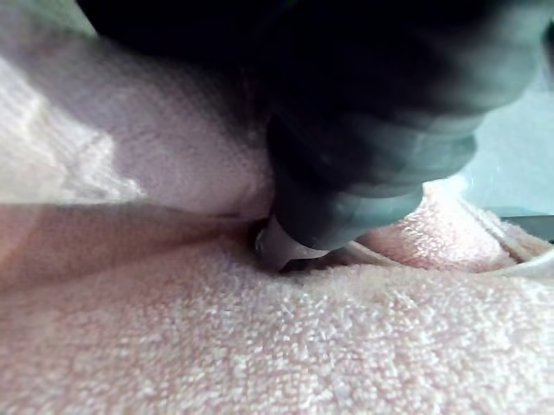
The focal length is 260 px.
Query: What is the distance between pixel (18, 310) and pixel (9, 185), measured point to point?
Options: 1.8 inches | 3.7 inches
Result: 1.8 inches
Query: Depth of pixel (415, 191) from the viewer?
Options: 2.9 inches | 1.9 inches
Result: 2.9 inches
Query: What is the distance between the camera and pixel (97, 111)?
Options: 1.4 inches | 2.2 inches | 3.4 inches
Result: 3.4 inches
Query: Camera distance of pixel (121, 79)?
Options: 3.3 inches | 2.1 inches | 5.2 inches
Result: 3.3 inches
